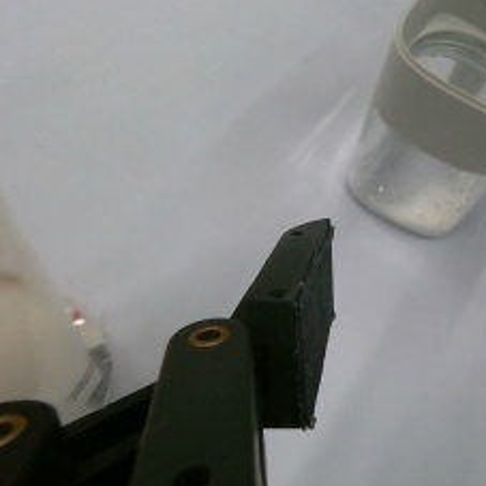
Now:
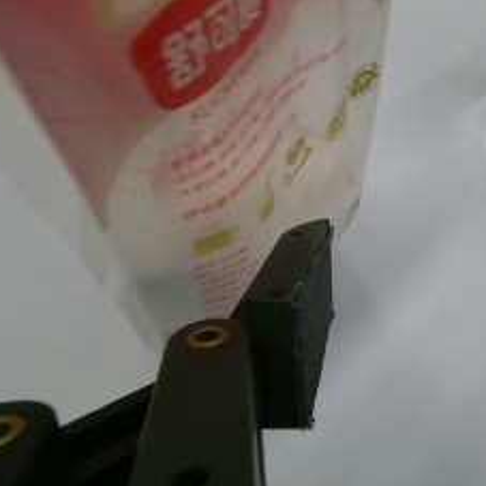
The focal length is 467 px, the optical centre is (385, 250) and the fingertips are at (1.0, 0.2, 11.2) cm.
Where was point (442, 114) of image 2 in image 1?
[268, 154]
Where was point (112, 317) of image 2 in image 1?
out of view
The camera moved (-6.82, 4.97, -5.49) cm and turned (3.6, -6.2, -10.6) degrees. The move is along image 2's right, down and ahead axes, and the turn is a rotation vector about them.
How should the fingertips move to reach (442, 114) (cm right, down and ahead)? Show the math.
Same point in image 1: (268, 154)
Lens distortion: small
With the camera's turn undone = (268, 154) rotated by (-3.6, 6.2, 10.6) degrees = (338, 171)
Parallax in x = 338 - 442 = -104 px
Pixels from centre = 338 - 385 = -47 px
Depth = (focal length * move right - pixels from centre * move ahead) / parallax = (467 * (-6.82) - (-47) * (-5.49)) / (-104) = (-3184.94 - 258.03) / (-104) = -3442.97 / (-104) = 33.1 cm
Right of the camera = (x - centre x) * depth / focal length = (442 - 385) * 33.1 / 467 = 4.0 cm
Down from the camera = (y - centre y) * depth / focal length = (114 - 250) * 33.1 / 467 = -9.6 cm
From the fingertips = (right, down, depth) - fingertips = (4.0, -9.6, 33.1) - (1.0, 0.2, 11.2) = (3.0, -9.8, 21.9) cm
Would closing now pinch that exact spot? no
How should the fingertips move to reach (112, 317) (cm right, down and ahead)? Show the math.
Same point in image 1: out of view, so can't triangulate
Depth: about 21.2 cm
Right of the camera = (x - centre x) * depth / focal length = (112 - 385) * 21.2 / 467 = -12.4 cm
Down from the camera = (y - centre y) * depth / focal length = (317 - 250) * 21.2 / 467 = 3.0 cm
From the fingertips = (right, down, depth) - fingertips = (-12.4, 3.0, 21.2) - (1.0, 0.2, 11.2) = (-13.4, 2.8, 10.0) cm
Would closing now pinch that exact spot? no
